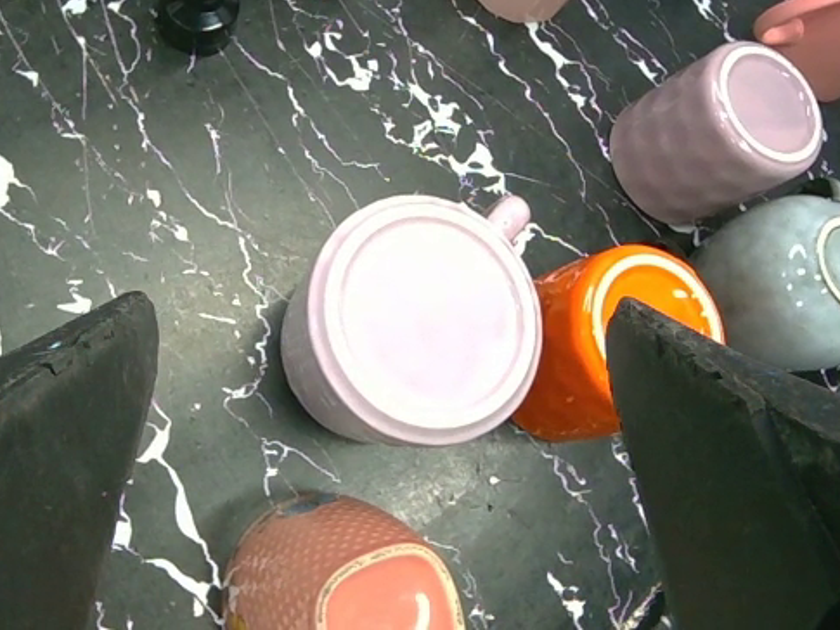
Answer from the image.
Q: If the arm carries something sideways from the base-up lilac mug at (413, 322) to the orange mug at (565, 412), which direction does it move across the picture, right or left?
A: right
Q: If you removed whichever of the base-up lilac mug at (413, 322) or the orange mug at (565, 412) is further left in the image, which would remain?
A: the orange mug
